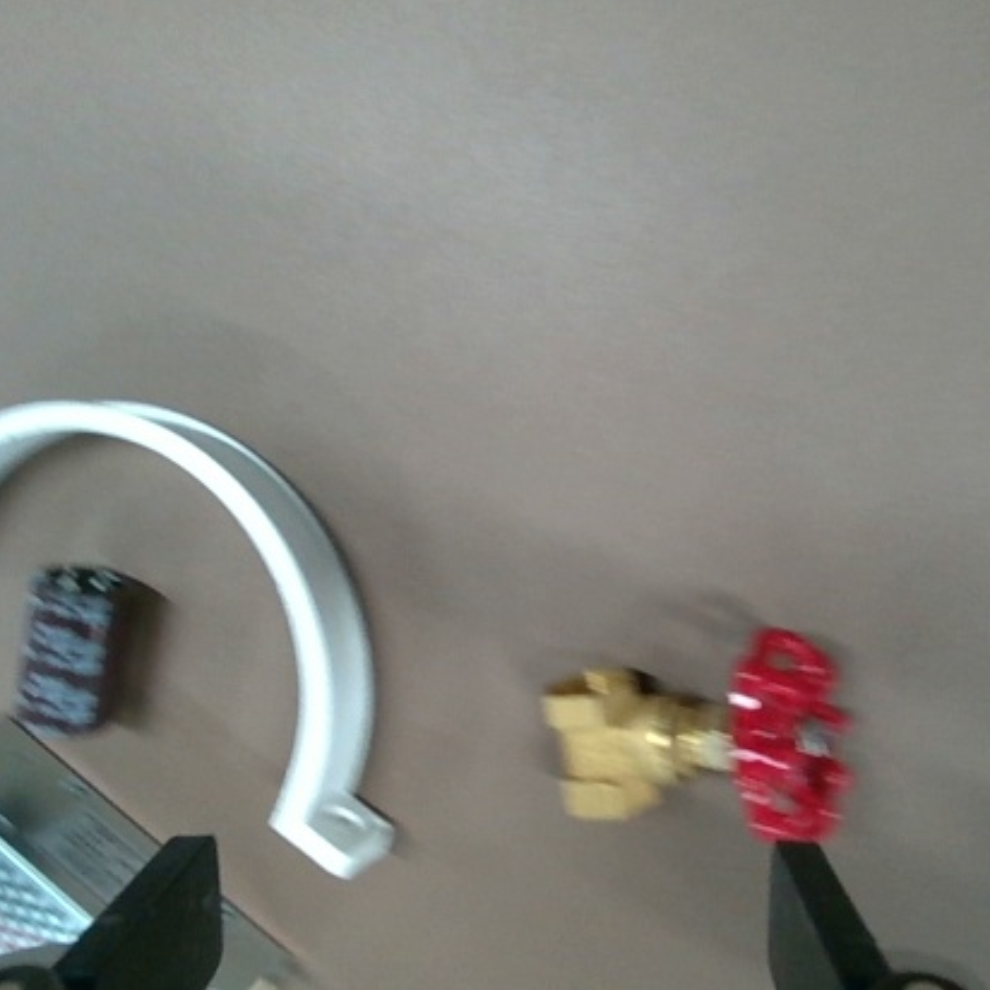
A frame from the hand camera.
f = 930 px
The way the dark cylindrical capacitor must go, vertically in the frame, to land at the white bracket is down.
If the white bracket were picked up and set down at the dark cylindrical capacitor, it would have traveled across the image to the left.
